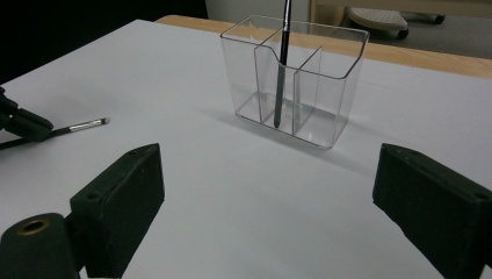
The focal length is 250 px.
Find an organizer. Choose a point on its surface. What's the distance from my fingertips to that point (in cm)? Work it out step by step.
Where the fingertips would meet: pixel (265, 154), depth: about 11.2 cm
Organizer: pixel (322, 66), depth: about 26.5 cm
Forward = object depth - fingertip depth = 26.5 - 11.2 = 15.3 cm
Right of the fingertips: about 7.2 cm
Down from the fingertips: about -8.3 cm
Total distance = sqrt(forward^2 + right^2 + down^2) = sqrt(15.3^2 + 7.2^2 + (-8.3)^2) = 18.8 cm
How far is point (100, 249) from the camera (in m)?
0.061
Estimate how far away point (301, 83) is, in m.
0.224
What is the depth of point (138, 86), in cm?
39.5
